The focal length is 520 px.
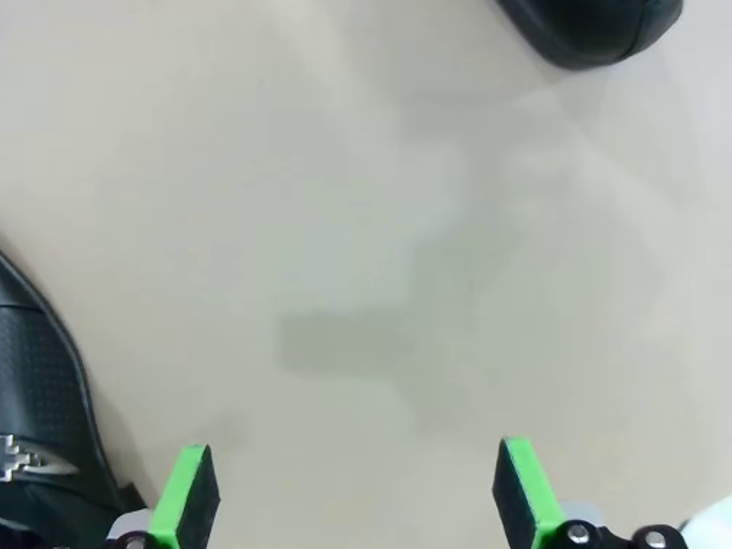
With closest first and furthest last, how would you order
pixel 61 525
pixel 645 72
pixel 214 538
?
1. pixel 61 525
2. pixel 645 72
3. pixel 214 538

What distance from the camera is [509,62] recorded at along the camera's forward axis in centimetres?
24.3

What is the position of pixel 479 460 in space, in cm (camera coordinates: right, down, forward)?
(6.4, 10.2, 27.2)

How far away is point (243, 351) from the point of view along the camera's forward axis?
0.880 ft

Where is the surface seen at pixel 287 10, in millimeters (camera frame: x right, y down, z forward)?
(-39, -136, 243)

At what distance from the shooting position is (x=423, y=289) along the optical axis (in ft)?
0.854

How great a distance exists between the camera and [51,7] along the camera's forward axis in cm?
24.4

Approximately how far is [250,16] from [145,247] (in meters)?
0.134

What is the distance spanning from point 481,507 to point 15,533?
257 mm

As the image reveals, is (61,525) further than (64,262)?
No

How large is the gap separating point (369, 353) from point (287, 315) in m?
0.046

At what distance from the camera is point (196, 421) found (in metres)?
0.275

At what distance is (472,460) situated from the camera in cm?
27.2

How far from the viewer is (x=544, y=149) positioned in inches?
9.77

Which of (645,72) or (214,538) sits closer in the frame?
(645,72)

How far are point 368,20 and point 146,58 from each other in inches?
4.67

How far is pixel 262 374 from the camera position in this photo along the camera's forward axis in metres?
0.270
